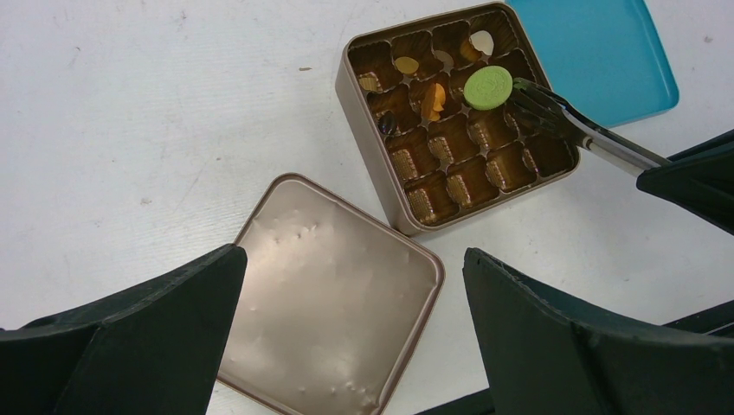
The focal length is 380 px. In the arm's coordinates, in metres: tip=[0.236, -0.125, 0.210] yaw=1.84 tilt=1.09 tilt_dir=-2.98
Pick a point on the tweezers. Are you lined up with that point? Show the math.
Tweezers: pixel (589, 138)
Where the gripper would land if lowered straight down: (315, 271)
Offset right in the picture ≈ 0.215 m
Offset up in the picture ≈ 0.109 m
Picture right, in the arm's axes = (cos(yaw), sin(yaw)) = (cos(1.84), sin(1.84)) = (-0.266, 0.964)
Picture up, in the arm's axes = (-sin(yaw), cos(yaw)) = (-0.964, -0.266)
Move = offset right × picture right + offset up × picture up = 0.215 × (-0.266, 0.964) + 0.109 × (-0.964, -0.266) = (-0.162, 0.178) m
Target = tip + move = (0.236, -0.125) + (-0.162, 0.178) = (0.074, 0.053) m
Length of the move = √((-0.162)² + 0.178²) = 0.241 m
Lined up (within 0.02 m)? 0.241 ≥ 0.02, so no
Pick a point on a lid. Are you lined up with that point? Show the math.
Lid: pixel (329, 346)
Where the gripper would land if lowered straight down: (315, 271)
Offset right in the picture ≈ 0.015 m
Offset up in the picture ≈ -0.065 m
Picture right, in the arm's axes = (cos(yaw), sin(yaw)) = (cos(1.84), sin(1.84)) = (-0.266, 0.964)
Picture up, in the arm's axes = (-sin(yaw), cos(yaw)) = (-0.964, -0.266)
Move = offset right × picture right + offset up × picture up = 0.015 × (-0.266, 0.964) + (-0.065) × (-0.964, -0.266) = (0.059, 0.032) m
Target = tip + move = (0.236, -0.125) + (0.059, 0.032) = (0.295, -0.093) m
Length of the move = √(0.059² + 0.032²) = 0.067 m
Lined up (within 0.02 m)? 0.067 ≥ 0.02, so no
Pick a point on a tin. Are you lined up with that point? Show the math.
Tin: pixel (368, 164)
Where the gripper would land if lowered straight down: (315, 271)
Offset right in the picture ≈ 0.047 m
Offset up in the picture ≈ 0.102 m
Picture right, in the arm's axes = (cos(yaw), sin(yaw)) = (cos(1.84), sin(1.84)) = (-0.266, 0.964)
Picture up, in the arm's axes = (-sin(yaw), cos(yaw)) = (-0.964, -0.266)
Move = offset right × picture right + offset up × picture up = 0.047 × (-0.266, 0.964) + 0.102 × (-0.964, -0.266) = (-0.111, 0.018) m
Target = tip + move = (0.236, -0.125) + (-0.111, 0.018) = (0.125, -0.107) m
Length of the move = √((-0.111)² + 0.018²) = 0.112 m
Lined up (within 0.02 m)? 0.112 ≥ 0.02, so no
